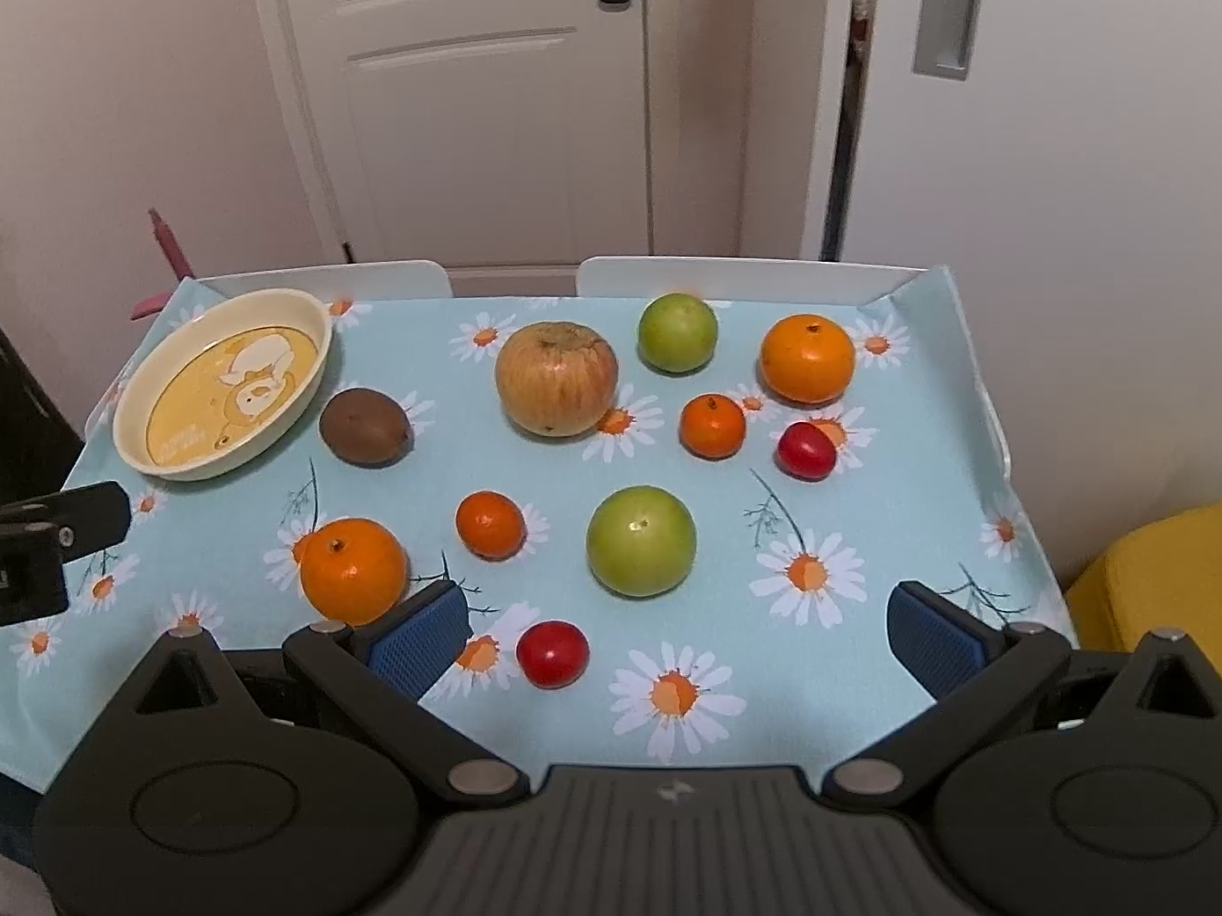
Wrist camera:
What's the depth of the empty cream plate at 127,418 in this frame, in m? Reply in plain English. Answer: The camera is separated from the empty cream plate at 127,418 by 0.377 m.
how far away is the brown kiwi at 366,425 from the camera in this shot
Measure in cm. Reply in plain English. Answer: Looking through the camera, the brown kiwi at 366,425 is about 36.5 cm away.
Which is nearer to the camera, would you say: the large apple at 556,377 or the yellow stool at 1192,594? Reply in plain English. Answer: The nearer to the camera, of the large apple at 556,377 and the yellow stool at 1192,594, is the large apple.
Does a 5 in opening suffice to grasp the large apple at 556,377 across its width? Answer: Yes.
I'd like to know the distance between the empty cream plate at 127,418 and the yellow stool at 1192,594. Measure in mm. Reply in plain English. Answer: The yellow stool at 1192,594 lies at a distance from the empty cream plate at 127,418 of about 1144 mm.
